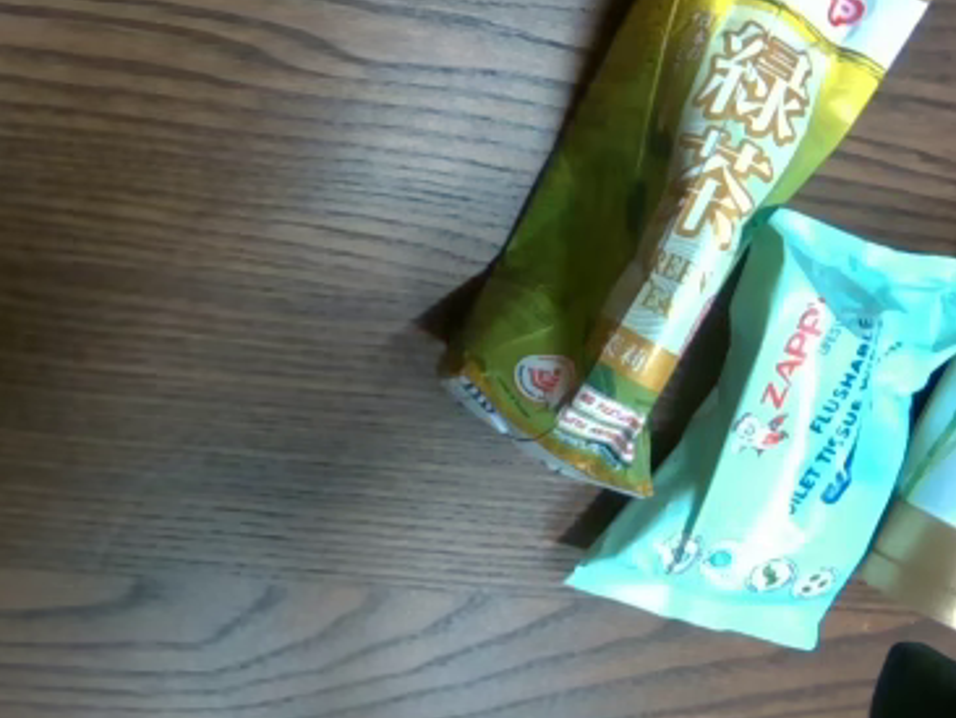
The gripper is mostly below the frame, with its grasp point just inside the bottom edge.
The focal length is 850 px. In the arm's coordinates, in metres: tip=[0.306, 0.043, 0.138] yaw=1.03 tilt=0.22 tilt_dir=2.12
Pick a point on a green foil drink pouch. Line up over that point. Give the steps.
Green foil drink pouch: at (777, 16)
Spot straight below the gripper: (355, 371)
Offset right in the image ≈ 0.084 m
Offset up in the image ≈ 0.087 m
Image right, in the arm's axes = (cos(yaw), sin(yaw)) = (cos(1.03), sin(1.03)) = (0.515, 0.857)
Image up, in the arm's axes = (-sin(yaw), cos(yaw)) = (-0.857, 0.515)
Move = offset right · image right + offset up · image up = 0.084 · (0.515, 0.857) + 0.087 · (-0.857, 0.515) = (-0.031, 0.117) m
New position = tip + move = (0.306, 0.043) + (-0.031, 0.117) = (0.275, 0.160) m
Distance to move = √((-0.031)² + 0.117²) = 0.121 m
Lined up before the move (within 0.02 m)? 0.121 ≥ 0.02, so no
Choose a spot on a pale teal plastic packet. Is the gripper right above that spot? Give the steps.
Pale teal plastic packet: at (730, 554)
Spot straight below the gripper: (355, 371)
Offset right in the image ≈ 0.101 m
Offset up in the image ≈ -0.046 m
Image right, in the arm's axes = (cos(yaw), sin(yaw)) = (cos(1.03), sin(1.03)) = (0.515, 0.857)
Image up, in the arm's axes = (-sin(yaw), cos(yaw)) = (-0.857, 0.515)
Move = offset right · image right + offset up · image up = 0.101 · (0.515, 0.857) + (-0.046) · (-0.857, 0.515) = (0.091, 0.063) m
New position = tip + move = (0.306, 0.043) + (0.091, 0.063) = (0.397, 0.106) m
Distance to move = √(0.091² + 0.063²) = 0.111 m
Lined up (within 0.02 m)? 0.111 ≥ 0.02, so no
